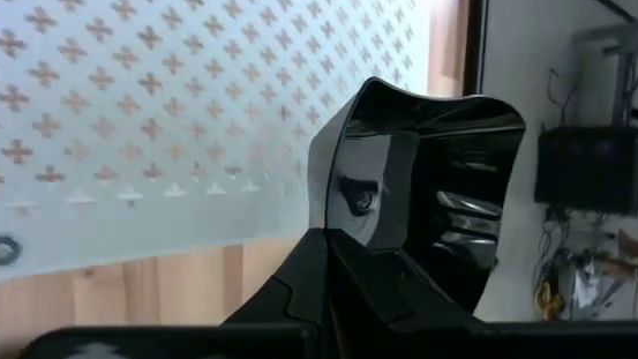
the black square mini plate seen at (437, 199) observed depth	0.152 m
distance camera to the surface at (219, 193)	0.152 m
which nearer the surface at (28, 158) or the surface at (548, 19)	the surface at (28, 158)
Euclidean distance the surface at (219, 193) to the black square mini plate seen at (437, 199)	0.087 m
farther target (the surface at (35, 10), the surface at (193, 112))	the surface at (193, 112)
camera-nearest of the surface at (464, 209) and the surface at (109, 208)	the surface at (109, 208)
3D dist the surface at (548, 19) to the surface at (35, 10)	2.873 m
